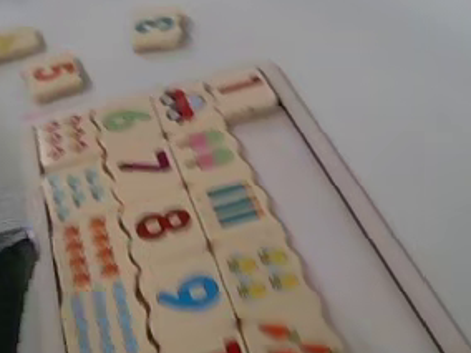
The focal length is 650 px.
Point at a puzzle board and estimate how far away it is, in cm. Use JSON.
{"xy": [242, 328], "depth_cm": 20.8}
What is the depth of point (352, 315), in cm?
21.1
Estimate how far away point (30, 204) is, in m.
0.27
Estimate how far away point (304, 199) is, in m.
0.25
